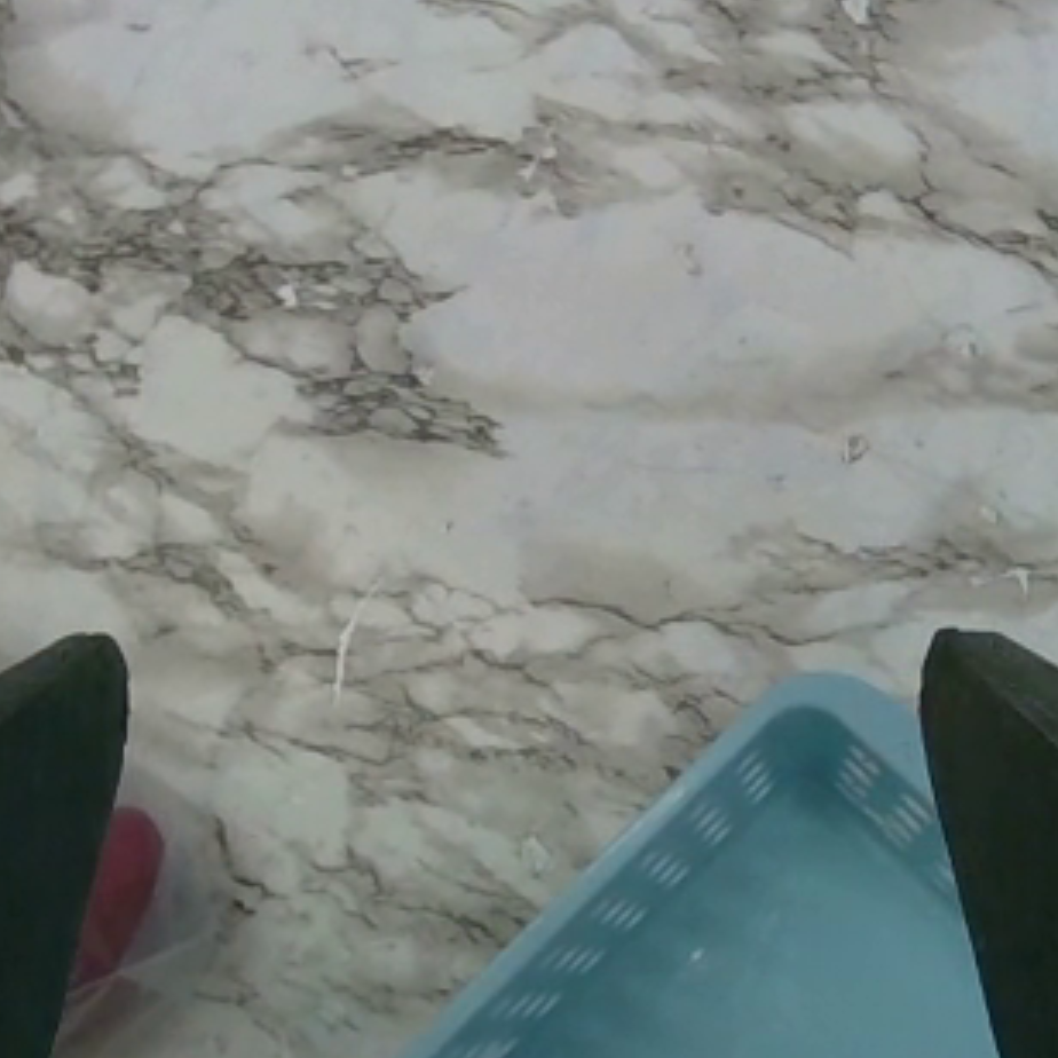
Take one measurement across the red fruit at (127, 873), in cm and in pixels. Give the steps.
Physical span ≈ 4.3 cm
Endpoints: (99, 981), (144, 811)
Span in the image = √((144 − 99)² + (981 − 811)²) = 176 px
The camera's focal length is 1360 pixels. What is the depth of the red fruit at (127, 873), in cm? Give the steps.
Depth = focal length × physical span ÷ span in the image = 1360 × 4.3 ÷ 176 = 33.2 cm
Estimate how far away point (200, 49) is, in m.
0.467
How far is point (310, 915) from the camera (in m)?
0.368
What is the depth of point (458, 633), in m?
0.387
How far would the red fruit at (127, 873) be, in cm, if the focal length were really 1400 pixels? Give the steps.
Depth = focal length × physical span ÷ span in the image = 1400 × 4.3 ÷ 176 = 34.2 cm
